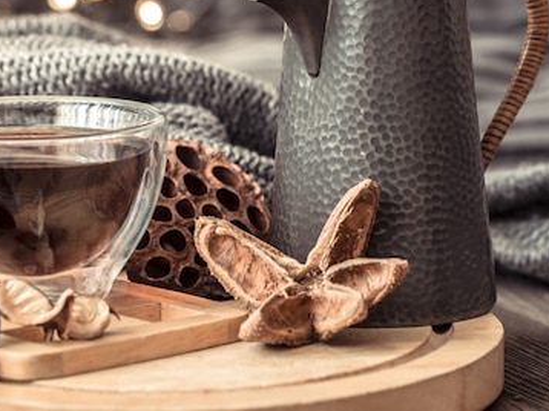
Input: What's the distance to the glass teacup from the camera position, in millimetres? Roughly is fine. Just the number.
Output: 868
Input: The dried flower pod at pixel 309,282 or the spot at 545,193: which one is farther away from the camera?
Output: spot at 545,193
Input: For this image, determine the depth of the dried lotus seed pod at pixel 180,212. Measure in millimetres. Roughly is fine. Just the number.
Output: 961
